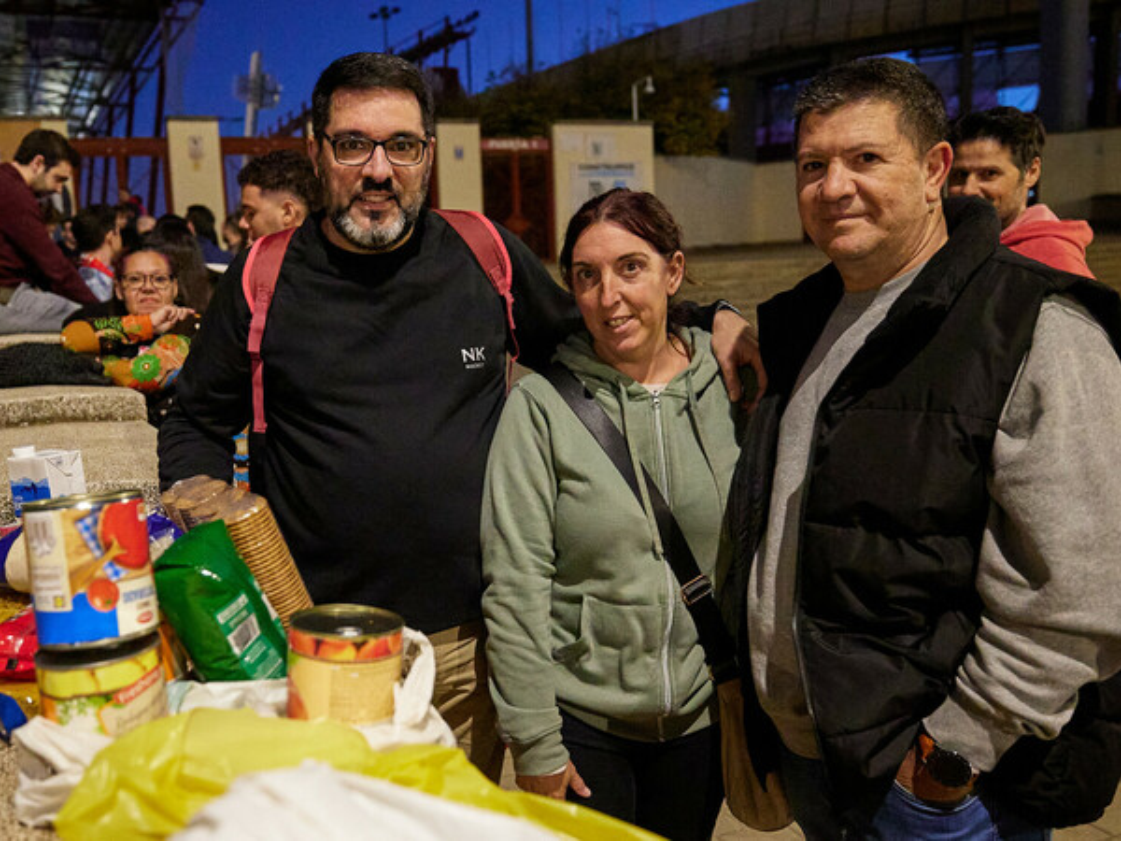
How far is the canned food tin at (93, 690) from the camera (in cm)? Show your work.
Endpoints: (36, 683), (167, 683)
Real size: about 19.3 cm
Size in pixels = 167 - 36 = 131 px
Focal length: about 990 px
Distance from the camera = focal length * real size / size in pixels = 990 * 19.3 / 131 = 145.9 cm
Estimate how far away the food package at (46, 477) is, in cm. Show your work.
Endpoints: (8, 481), (86, 481)
Real size: about 22.6 cm
Size in pixels = 86 - 8 = 78 px
Distance from the camera = focal length * real size / size in pixels = 990 * 22.6 / 78 = 286.8 cm
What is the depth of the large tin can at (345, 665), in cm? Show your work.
Endpoints: (345, 604), (346, 725)
Real size: about 18.0 cm
Size in pixels = sqrt((346 - 345)^2 + (725 - 604)^2) = 121 px
Distance from the camera = focal length * real size / size in pixels = 990 * 18.0 / 121 = 147.3 cm
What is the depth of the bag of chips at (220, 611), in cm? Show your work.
Endpoints: (191, 528), (272, 680)
Real size: about 29.1 cm
Size in pixels = sqrt((272 - 191)^2 + (680 - 528)^2) = 172 px
Distance from the camera = focal length * real size / size in pixels = 990 * 29.1 / 172 = 167.5 cm
